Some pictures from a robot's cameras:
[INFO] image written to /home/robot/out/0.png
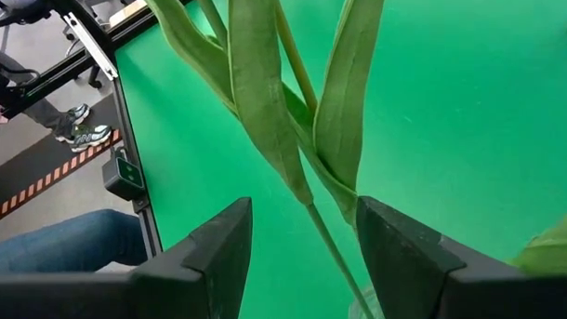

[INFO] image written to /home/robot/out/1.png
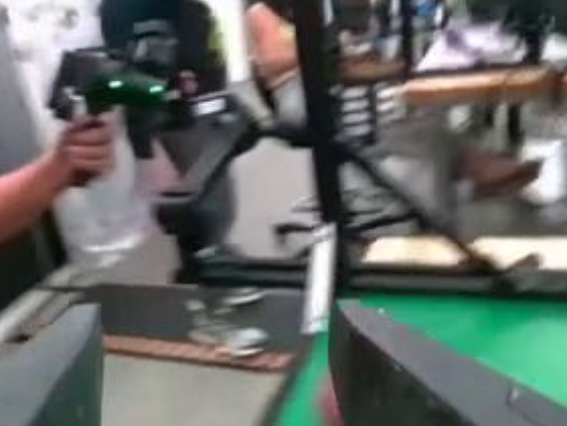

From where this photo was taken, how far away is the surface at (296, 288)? 108.2 centimeters
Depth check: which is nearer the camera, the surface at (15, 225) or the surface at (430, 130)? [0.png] the surface at (430, 130)
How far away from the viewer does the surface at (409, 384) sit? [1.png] 8.8 centimeters
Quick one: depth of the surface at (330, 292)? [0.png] 29.6 centimeters
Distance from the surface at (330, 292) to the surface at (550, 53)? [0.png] 35.5 centimeters
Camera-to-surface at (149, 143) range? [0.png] 51.5 centimeters
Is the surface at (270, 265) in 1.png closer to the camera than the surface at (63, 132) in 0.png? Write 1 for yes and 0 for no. 1
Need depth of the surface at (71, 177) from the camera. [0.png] 212.6 centimeters
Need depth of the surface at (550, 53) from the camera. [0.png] 33.7 centimeters
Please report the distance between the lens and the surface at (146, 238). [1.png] 386.8 centimeters
